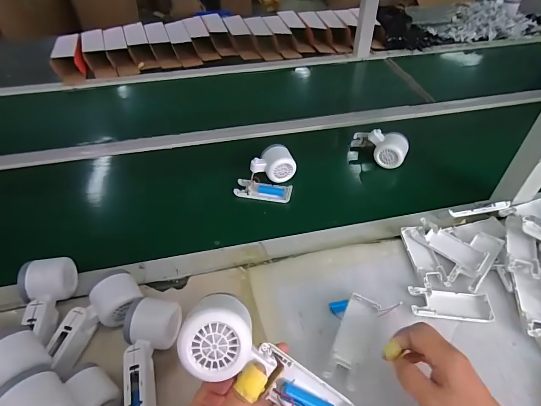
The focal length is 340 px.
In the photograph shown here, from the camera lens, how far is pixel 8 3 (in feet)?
5.83

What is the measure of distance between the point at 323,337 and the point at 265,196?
27.3 centimetres

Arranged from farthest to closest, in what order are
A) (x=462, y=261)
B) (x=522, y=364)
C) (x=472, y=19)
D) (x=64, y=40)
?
(x=472, y=19) > (x=64, y=40) > (x=462, y=261) > (x=522, y=364)

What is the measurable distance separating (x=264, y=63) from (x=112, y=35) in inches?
17.52

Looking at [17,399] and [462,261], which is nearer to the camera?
[17,399]

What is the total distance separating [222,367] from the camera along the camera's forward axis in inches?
10.50

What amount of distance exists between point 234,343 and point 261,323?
196mm

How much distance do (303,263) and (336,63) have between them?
2.414ft

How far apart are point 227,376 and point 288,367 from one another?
0.192ft

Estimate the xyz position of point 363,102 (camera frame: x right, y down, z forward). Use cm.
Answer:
(29.2, -31.6, 107.3)

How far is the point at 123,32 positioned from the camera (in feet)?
3.32

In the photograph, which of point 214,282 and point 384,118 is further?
point 384,118

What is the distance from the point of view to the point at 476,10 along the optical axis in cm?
113.9

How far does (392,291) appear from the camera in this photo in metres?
0.48

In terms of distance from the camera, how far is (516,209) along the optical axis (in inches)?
21.95

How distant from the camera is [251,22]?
106.2 centimetres

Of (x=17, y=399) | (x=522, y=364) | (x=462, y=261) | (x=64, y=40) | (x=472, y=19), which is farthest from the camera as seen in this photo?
(x=472, y=19)

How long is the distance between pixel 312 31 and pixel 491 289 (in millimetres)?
870

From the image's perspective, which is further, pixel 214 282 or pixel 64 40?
pixel 64 40

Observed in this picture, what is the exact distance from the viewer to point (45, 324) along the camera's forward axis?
425mm

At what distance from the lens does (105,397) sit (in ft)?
1.22

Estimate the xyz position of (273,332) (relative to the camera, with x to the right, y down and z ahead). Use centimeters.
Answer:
(0.4, 17.0, 44.9)

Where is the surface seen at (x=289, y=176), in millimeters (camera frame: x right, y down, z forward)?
(37, -50, 649)
